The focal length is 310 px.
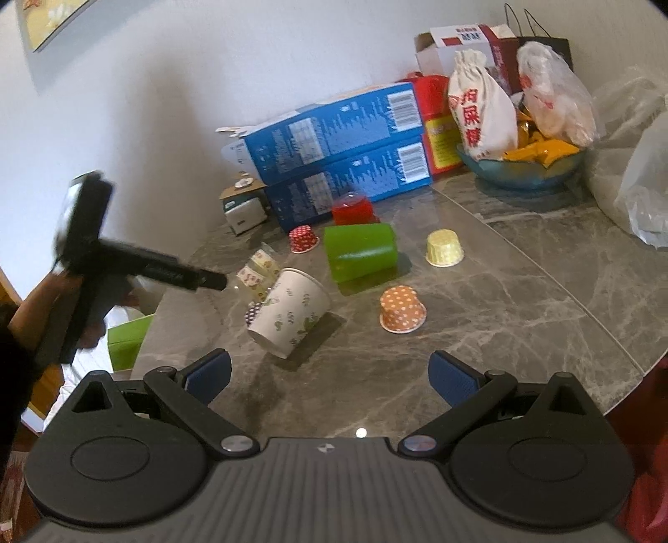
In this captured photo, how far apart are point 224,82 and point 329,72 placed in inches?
10.43

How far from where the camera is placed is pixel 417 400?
0.24 meters

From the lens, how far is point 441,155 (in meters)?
0.57

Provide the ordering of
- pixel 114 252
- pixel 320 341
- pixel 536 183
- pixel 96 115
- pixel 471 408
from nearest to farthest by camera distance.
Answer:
pixel 471 408 < pixel 114 252 < pixel 320 341 < pixel 536 183 < pixel 96 115

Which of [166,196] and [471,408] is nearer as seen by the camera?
[471,408]

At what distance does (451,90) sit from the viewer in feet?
1.41

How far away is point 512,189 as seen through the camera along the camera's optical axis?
0.44m

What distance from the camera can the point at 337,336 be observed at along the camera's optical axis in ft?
1.10

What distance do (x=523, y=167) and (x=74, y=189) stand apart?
0.51 metres

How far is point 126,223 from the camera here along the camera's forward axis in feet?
2.52

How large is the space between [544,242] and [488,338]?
0.574 feet

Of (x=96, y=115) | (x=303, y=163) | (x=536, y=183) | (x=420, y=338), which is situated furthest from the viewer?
(x=96, y=115)

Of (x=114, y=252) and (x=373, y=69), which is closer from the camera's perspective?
(x=114, y=252)

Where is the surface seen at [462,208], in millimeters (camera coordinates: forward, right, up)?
(460, 210, 115)

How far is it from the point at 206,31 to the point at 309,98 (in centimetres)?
33.6

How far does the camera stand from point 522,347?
0.24 metres

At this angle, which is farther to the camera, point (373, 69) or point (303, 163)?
point (373, 69)

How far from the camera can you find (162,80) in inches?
23.14

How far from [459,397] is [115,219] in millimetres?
980

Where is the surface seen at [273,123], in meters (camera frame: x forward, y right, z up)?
(0.476, -0.099, 0.266)

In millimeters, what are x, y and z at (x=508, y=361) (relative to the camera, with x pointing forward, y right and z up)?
(233, 154, -71)

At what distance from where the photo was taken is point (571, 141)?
0.33m

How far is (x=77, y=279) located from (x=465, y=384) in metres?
0.26
